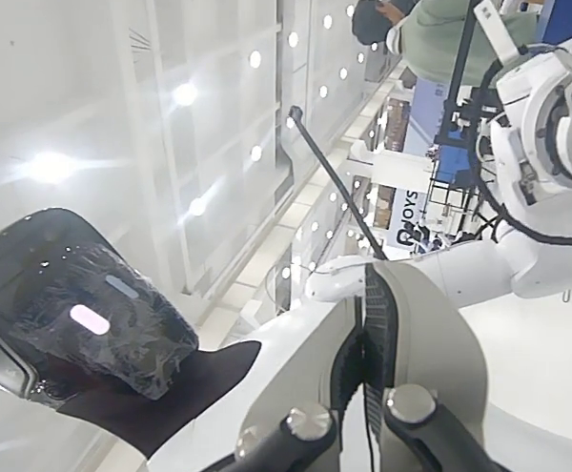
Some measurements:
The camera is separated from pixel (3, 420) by 3.75 m.
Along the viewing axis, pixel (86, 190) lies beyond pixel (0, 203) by 0.59 m.
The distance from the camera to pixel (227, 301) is 5.78 m.
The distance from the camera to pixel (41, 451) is 4.08 m.
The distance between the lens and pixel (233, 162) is 6.00 m.
